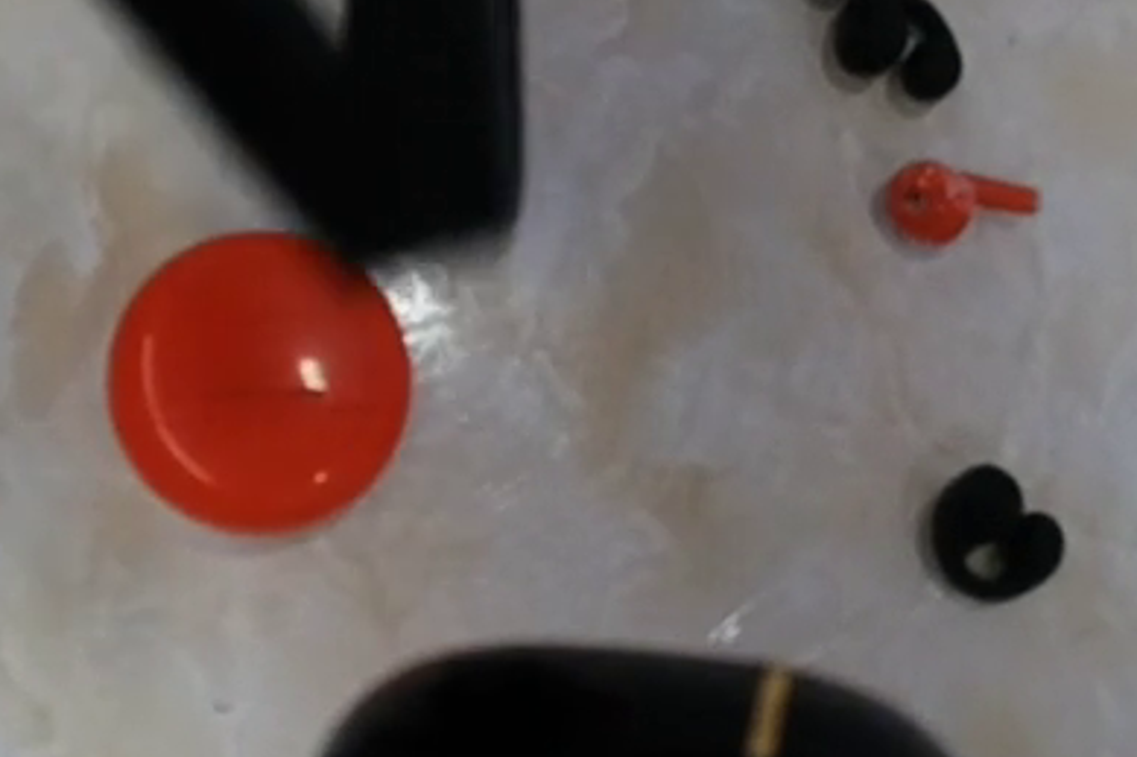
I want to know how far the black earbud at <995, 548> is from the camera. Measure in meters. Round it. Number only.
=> 0.27
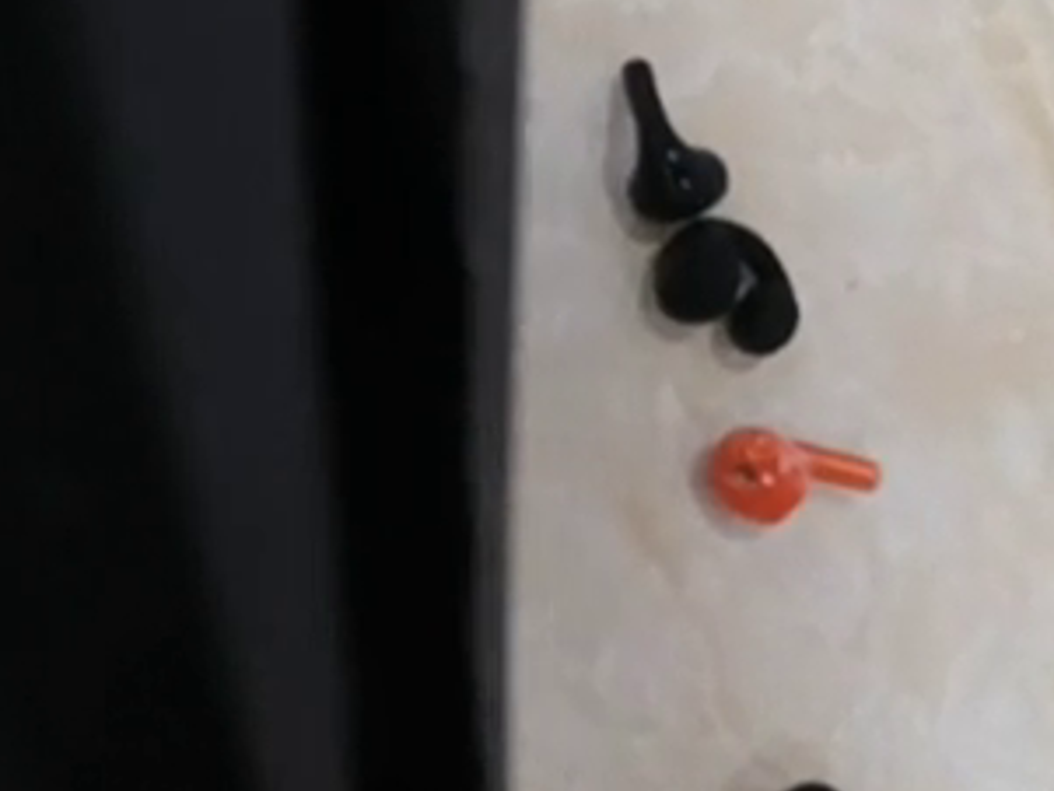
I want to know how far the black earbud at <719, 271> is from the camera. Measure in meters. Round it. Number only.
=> 0.30
